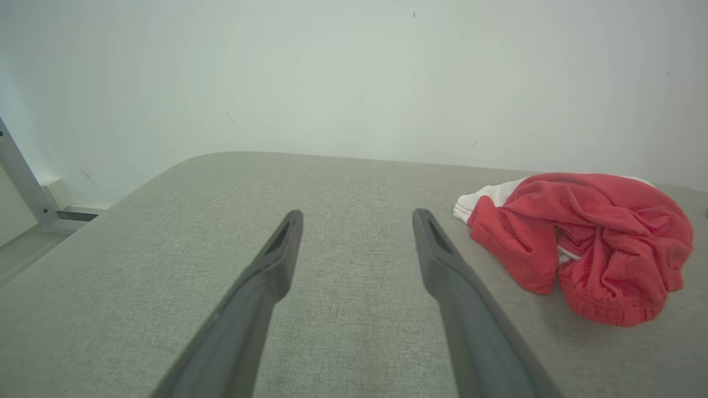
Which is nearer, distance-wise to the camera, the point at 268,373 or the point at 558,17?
the point at 268,373

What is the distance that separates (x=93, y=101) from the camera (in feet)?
2.039

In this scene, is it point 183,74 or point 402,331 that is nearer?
point 402,331

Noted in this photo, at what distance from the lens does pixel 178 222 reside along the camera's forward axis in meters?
0.301

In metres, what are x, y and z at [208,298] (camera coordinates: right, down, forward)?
(-0.118, 0.073, 0.221)

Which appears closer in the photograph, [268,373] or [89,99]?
[268,373]

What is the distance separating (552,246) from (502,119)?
0.463m

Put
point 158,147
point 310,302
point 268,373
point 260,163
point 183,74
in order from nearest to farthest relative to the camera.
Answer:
point 268,373 < point 310,302 < point 260,163 < point 183,74 < point 158,147

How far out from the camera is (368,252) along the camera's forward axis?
0.861 ft

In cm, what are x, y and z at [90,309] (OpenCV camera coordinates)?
(-21.5, 8.2, 21.2)

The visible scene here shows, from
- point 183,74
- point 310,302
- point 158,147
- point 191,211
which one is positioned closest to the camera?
point 310,302

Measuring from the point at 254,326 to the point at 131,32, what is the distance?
0.764 metres

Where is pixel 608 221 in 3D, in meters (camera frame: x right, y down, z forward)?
(0.190, 0.008, 0.191)

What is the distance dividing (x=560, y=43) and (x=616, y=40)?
0.371 feet

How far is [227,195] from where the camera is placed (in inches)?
13.73

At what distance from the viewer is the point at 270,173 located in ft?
1.323

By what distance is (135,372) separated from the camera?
178 millimetres

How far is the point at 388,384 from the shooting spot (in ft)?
0.579

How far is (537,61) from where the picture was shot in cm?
52.8

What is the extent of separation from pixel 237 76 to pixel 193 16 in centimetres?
13.1

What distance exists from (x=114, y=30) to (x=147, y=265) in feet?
2.004

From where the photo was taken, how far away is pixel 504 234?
0.820ft

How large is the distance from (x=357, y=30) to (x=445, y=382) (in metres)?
0.589
